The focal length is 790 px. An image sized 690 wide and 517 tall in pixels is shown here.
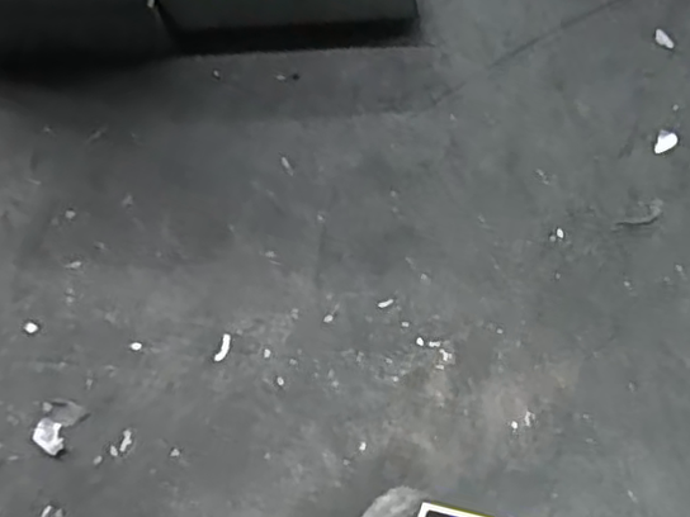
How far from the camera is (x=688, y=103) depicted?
14.75 inches

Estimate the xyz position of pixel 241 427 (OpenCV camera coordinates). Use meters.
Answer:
(-0.040, 0.071, 0.356)

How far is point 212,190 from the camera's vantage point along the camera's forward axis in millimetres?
418

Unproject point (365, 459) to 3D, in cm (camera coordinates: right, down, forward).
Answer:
(1.1, 8.3, 33.5)

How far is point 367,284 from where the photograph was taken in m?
0.372

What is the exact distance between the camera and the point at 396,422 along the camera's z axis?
1.109 feet

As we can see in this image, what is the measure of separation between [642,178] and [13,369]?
0.298 meters

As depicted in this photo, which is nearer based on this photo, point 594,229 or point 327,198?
point 594,229

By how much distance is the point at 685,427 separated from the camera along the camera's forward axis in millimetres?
304

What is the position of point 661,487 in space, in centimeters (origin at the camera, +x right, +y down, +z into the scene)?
(12.6, 9.2, 29.6)

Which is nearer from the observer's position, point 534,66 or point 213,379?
point 213,379

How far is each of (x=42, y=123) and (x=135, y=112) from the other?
4.6cm

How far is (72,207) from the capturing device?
0.430 metres

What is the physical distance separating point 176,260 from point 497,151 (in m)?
0.161

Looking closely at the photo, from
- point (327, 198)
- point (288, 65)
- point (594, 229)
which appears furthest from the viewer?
point (288, 65)

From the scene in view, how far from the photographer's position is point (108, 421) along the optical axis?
373 mm

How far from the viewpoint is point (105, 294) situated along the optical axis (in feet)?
1.329

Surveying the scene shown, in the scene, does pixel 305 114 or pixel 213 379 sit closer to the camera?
pixel 213 379

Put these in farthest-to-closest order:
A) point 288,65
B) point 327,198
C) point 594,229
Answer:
point 288,65
point 327,198
point 594,229

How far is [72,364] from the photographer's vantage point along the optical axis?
1.278 feet

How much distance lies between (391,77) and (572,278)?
0.151 m

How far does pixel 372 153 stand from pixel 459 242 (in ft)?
0.230

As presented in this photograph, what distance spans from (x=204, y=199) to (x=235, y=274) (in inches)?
1.86
